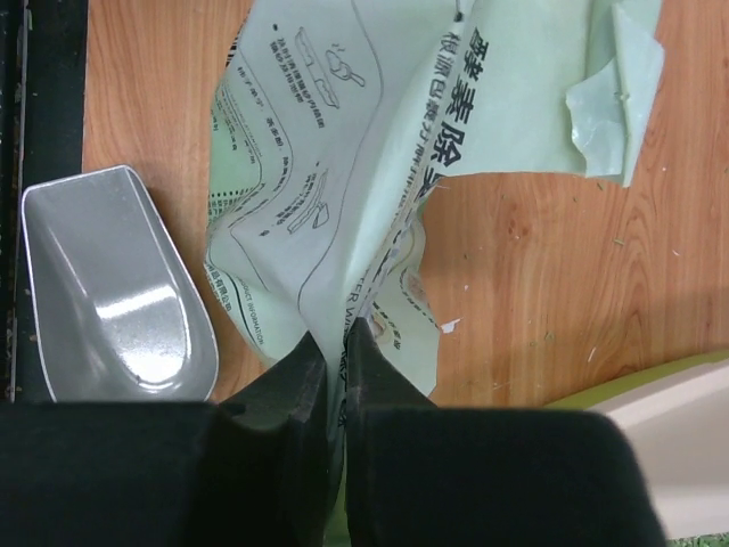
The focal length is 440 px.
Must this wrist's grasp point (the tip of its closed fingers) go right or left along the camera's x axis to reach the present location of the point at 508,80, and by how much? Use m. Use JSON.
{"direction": "right", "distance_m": 0.049}

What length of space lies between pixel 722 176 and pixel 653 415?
0.754ft

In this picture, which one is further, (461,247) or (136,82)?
(461,247)

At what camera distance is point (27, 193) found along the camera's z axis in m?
0.215

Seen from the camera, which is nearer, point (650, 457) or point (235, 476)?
point (235, 476)

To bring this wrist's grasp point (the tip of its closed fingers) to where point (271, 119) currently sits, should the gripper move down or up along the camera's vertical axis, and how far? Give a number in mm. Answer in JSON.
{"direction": "up", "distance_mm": 70}

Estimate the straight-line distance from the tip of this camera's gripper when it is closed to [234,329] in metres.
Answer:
0.137

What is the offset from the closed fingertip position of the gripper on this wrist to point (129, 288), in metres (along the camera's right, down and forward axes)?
(-0.122, -0.009, 0.095)

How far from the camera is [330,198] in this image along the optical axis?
0.125m

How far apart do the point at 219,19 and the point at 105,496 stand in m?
0.295

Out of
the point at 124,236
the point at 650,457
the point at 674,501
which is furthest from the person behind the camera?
the point at 124,236

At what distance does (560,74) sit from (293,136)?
3.28 inches

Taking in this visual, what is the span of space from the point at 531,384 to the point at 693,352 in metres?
0.142

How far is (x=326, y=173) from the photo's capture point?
13.0 centimetres

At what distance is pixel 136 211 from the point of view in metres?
0.231

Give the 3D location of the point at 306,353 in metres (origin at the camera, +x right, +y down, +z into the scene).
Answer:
(-0.013, 0.020, 0.108)

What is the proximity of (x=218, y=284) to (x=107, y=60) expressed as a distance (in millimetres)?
172

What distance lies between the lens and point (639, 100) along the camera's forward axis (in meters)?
0.125

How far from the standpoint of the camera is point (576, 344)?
1.042ft

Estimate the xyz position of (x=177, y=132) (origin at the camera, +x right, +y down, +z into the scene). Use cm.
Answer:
(-10.8, -8.1, 25.9)

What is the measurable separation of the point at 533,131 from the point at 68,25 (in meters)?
0.278

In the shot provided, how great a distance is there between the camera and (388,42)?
12.0 cm

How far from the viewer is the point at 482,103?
12.6cm

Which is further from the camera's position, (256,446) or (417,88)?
(417,88)

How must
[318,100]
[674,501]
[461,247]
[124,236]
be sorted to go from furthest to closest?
[461,247] > [124,236] > [674,501] > [318,100]

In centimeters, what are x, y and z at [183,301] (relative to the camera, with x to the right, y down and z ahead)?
(-9.9, 1.7, 24.6)

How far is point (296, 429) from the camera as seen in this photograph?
0.198 ft
